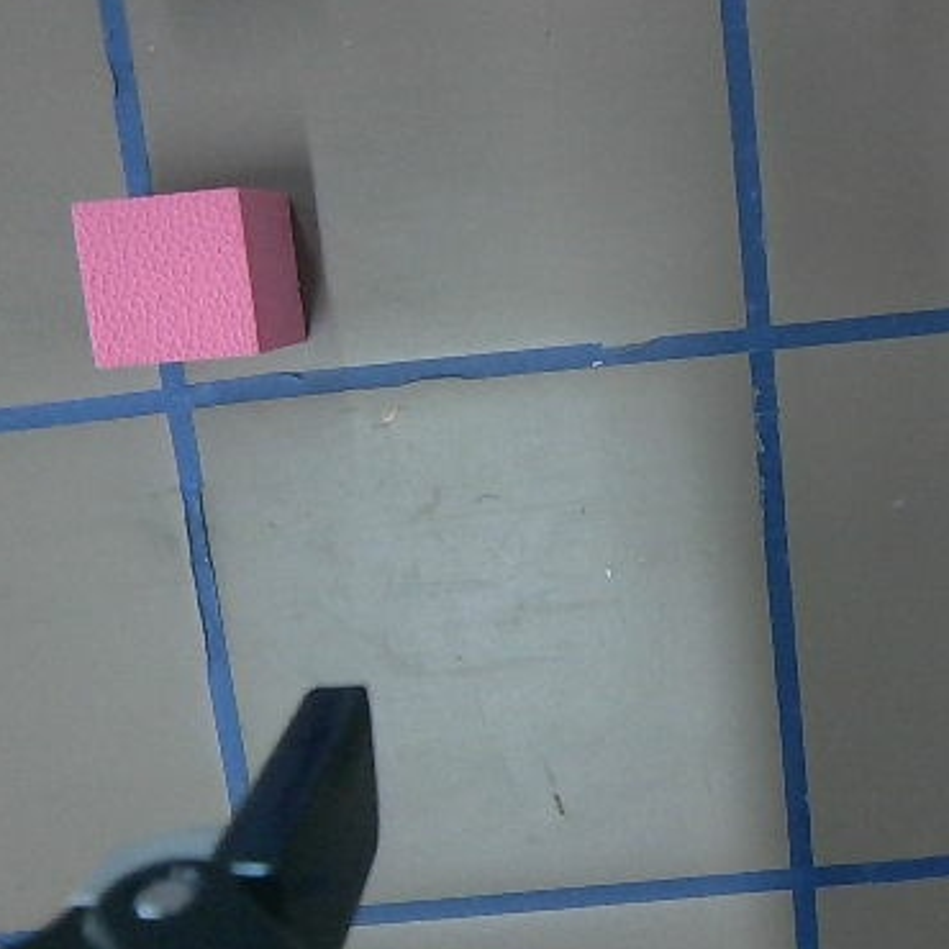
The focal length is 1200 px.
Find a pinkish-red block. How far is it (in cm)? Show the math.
Location: (191, 270)
Edges: (84, 286), (296, 266)
Size in pixels = √((296 − 84)² + (286 − 266)²) = 213 px
Actual size ≈ 7.6 cm
Distance from the camera = focal length × actual size ÷ size in pixels = 1200 × 7.6 ÷ 213 = 42.8 cm
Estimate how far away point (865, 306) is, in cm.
48.1
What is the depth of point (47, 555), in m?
0.503
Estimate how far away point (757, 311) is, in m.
0.482
